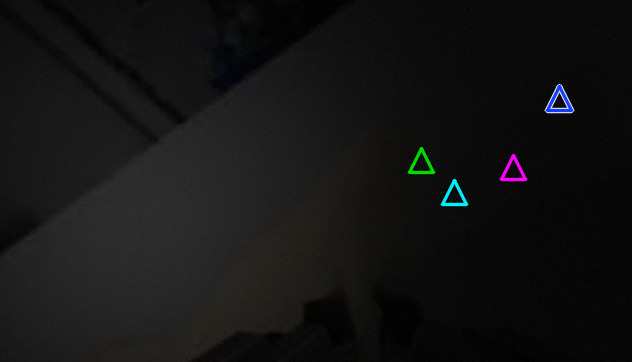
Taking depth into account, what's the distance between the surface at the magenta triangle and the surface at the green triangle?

Straight line: 5.7 centimeters.

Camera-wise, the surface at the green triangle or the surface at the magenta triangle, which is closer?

the surface at the magenta triangle

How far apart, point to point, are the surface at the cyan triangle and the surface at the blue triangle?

That's roughly 5.8 centimeters.

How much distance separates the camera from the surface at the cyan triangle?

31.6 centimeters.

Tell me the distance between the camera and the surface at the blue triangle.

Looks like 30.7 centimeters.

